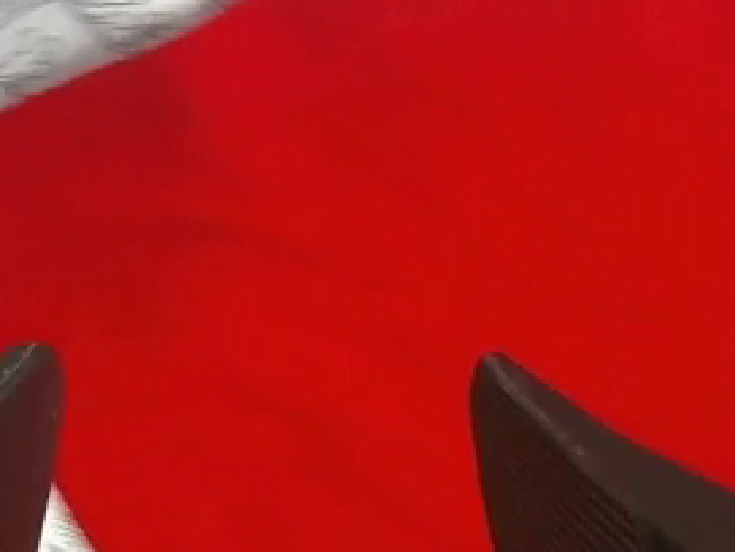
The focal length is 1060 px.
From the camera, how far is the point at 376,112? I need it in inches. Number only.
9.2

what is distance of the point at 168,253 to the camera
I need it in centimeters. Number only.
22.9

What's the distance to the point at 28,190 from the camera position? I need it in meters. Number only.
0.213

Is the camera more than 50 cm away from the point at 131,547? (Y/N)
N.

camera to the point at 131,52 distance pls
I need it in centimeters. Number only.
21.0

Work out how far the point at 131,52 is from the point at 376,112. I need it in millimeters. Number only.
56

